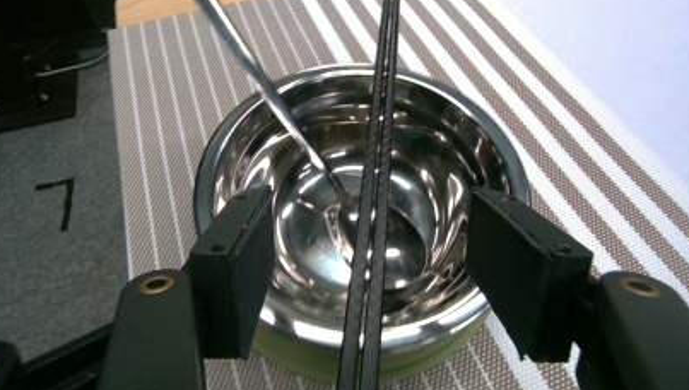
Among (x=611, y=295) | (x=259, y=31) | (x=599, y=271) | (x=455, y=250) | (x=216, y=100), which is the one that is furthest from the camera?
(x=259, y=31)

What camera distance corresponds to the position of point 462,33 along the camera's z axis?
28.4cm

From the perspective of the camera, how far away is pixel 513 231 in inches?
3.09

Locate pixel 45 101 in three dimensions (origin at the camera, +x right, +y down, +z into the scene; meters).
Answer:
(-0.933, -0.291, 1.131)

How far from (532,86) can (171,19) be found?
277mm

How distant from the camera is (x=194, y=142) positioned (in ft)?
0.750

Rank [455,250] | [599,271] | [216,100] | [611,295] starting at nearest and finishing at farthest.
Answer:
[611,295]
[455,250]
[599,271]
[216,100]

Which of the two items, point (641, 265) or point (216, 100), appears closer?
point (641, 265)

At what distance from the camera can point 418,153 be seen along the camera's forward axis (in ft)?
0.648

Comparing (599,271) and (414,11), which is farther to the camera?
(414,11)

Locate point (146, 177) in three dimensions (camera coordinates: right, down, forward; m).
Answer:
(-0.117, -0.011, 0.215)

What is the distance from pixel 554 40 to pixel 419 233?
0.677ft

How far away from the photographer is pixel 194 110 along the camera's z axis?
0.795 ft

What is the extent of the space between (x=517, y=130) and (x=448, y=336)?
0.530 ft

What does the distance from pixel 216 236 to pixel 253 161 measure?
0.109m

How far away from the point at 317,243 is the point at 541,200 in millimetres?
128

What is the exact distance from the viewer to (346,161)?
0.676 ft

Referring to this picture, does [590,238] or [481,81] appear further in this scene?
[481,81]

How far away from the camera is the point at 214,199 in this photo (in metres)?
0.151

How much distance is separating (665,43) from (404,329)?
316 mm

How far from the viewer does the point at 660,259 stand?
0.633 feet

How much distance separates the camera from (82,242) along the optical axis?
910mm

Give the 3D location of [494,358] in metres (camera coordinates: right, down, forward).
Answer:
(0.067, 0.073, 0.167)
